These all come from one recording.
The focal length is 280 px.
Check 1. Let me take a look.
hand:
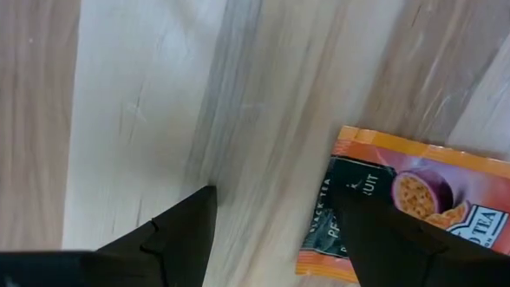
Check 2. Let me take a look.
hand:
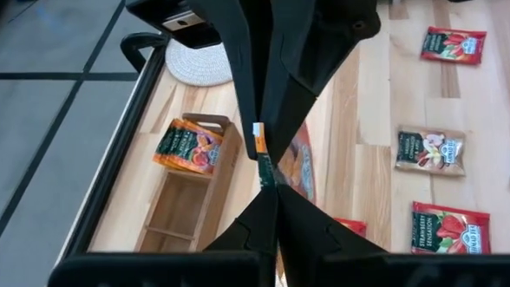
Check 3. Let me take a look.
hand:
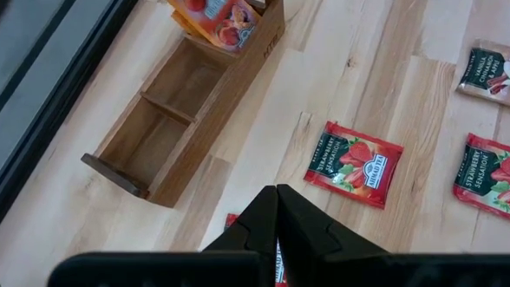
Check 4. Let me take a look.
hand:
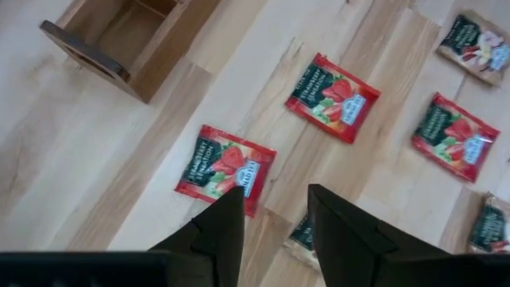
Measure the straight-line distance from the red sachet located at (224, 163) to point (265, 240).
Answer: About 79 mm.
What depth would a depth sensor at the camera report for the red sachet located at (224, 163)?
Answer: About 255 mm.
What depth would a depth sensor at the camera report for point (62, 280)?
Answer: About 34 mm.
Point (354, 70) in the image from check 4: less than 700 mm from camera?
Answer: Yes.
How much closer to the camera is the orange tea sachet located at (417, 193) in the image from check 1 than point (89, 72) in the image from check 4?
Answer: 163 mm.
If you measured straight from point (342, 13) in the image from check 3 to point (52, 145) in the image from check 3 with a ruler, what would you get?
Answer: About 380 mm.
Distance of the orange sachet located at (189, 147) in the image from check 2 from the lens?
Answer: About 382 mm.
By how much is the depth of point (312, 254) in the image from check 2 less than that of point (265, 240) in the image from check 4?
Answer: 188 mm.
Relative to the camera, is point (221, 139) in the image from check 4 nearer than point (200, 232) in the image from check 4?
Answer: No.
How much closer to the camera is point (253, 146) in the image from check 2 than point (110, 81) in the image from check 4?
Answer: 135 mm.
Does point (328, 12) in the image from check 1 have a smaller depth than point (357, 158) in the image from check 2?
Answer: Yes.
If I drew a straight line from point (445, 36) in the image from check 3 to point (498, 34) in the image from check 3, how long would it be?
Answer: About 50 mm.
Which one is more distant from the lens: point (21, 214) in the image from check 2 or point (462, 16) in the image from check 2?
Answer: Point (21, 214) in the image from check 2.
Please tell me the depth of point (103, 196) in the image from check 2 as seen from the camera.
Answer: About 427 mm.
